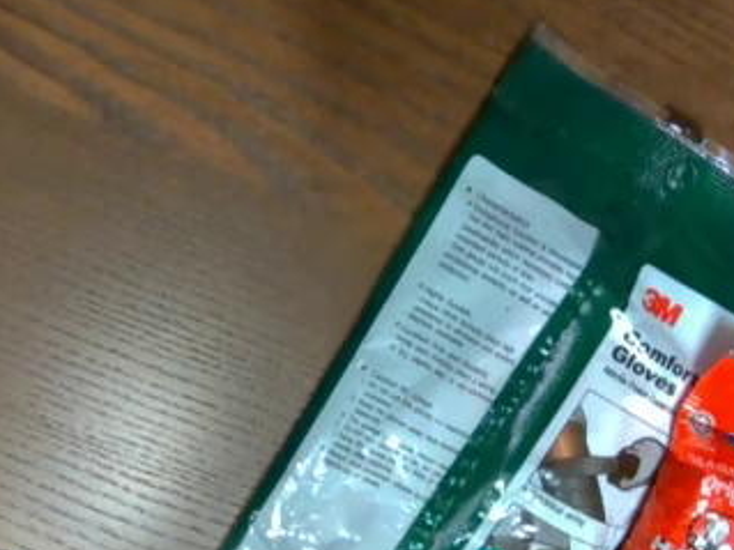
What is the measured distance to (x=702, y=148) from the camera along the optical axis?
26.3 centimetres

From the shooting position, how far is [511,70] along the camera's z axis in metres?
0.254

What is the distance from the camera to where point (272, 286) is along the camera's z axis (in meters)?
0.258

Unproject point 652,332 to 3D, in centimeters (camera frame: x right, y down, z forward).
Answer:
(9.7, 2.0, 25.8)

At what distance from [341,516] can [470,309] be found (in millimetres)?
87

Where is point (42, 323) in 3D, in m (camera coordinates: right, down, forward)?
(-0.113, 0.017, 0.253)

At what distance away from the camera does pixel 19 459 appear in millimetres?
259

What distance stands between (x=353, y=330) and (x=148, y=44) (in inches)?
4.56

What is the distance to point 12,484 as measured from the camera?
26.1 cm

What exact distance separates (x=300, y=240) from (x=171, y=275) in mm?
46

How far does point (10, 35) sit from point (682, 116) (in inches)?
8.80

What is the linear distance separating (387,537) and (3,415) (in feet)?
0.473

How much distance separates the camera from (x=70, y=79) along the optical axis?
9.58 inches

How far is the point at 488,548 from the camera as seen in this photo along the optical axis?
26.1 centimetres

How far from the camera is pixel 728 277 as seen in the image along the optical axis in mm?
266

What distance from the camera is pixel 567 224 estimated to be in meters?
0.255

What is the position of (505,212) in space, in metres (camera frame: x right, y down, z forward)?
(0.045, -0.020, 0.252)

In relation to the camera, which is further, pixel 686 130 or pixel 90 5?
pixel 686 130

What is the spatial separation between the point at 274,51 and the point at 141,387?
0.123 m
